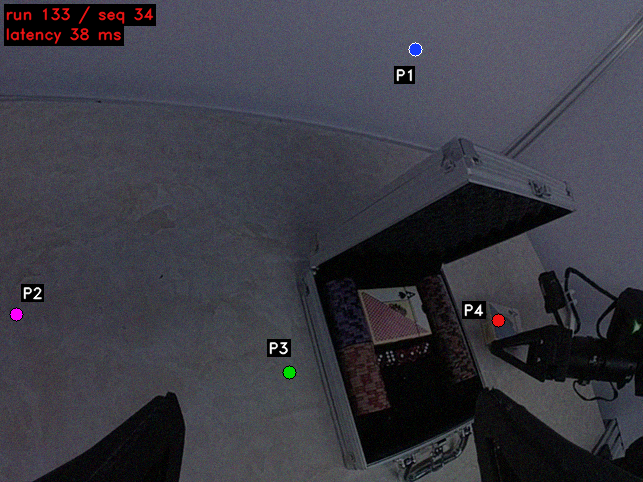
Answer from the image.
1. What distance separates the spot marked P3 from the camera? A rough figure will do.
The z-distance from the camera to the spot marked P3 is 13 inches.
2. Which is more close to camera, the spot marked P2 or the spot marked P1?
Between the spot marked P2 and the spot marked P1, the one that comes first in depth is the spot marked P2.
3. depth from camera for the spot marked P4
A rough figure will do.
The distance between the lens and the spot marked P4 is 20 inches.
